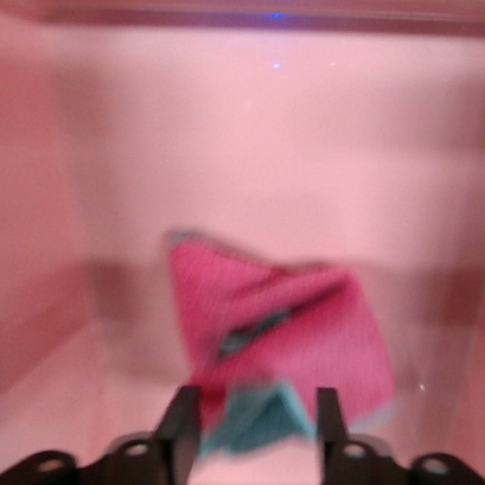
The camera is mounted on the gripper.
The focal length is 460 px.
left or right from the jaws to the bin at (439, 132): right
forward TCP travel left to the bin at (439, 132): 67 mm
